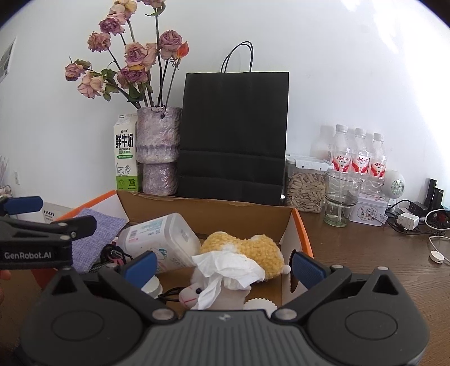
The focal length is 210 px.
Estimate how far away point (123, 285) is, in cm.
6.8
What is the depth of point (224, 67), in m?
0.499
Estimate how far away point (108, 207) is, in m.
0.336
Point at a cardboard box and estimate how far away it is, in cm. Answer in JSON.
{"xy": [208, 210], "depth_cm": 34.0}
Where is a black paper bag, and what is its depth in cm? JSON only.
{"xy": [233, 135], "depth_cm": 46.3}
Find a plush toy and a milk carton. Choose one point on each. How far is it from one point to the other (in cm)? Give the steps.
Plush toy: at (247, 249), depth ≈ 23.3 cm
Milk carton: at (125, 155), depth ≈ 54.7 cm
Gap in the image plane ≈ 36.8 cm
Depth gap = 54.7 − 23.3 = 31.4 cm
Total distance = √(gap in the image plane² + depth gap²) = √(36.8² + 31.4²) = 48.4 cm
